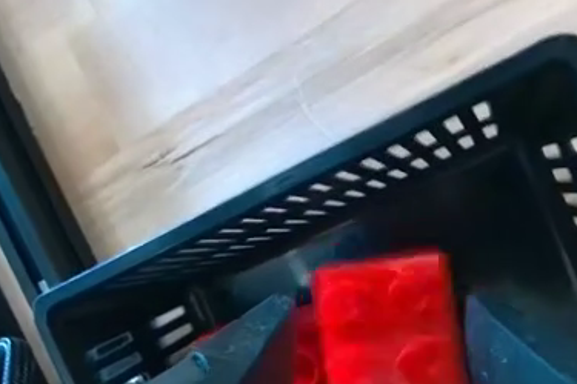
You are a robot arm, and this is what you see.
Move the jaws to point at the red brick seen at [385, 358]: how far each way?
left: 0.0 cm, down: 1.1 cm
